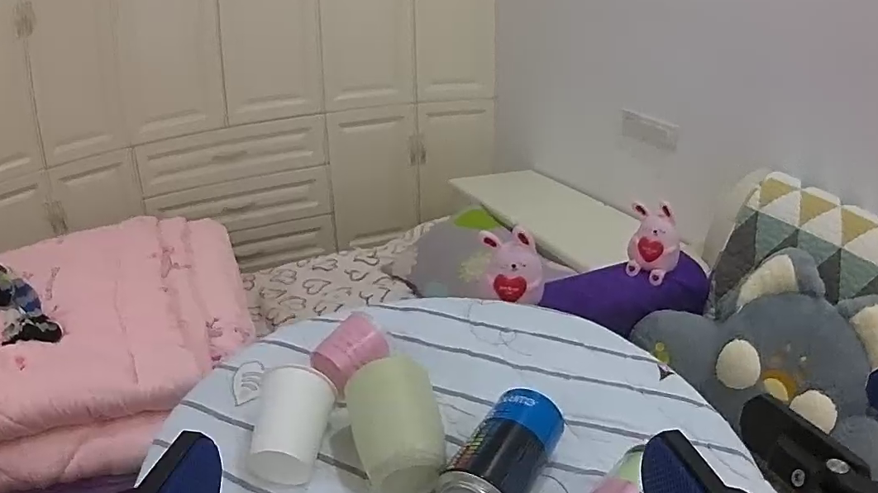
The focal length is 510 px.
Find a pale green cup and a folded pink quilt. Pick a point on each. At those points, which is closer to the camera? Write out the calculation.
Pale green cup: pixel (398, 441), depth ≈ 37.5 cm
Folded pink quilt: pixel (58, 356), depth ≈ 79.2 cm
Compare the depths: 37.5 < 79.2
Closer to the camera: pale green cup
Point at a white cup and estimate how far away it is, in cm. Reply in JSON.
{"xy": [288, 434], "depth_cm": 38.8}
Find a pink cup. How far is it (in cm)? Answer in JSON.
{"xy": [349, 349], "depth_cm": 49.3}
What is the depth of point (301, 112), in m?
1.912
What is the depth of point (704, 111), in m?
1.199
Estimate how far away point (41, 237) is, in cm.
164.2
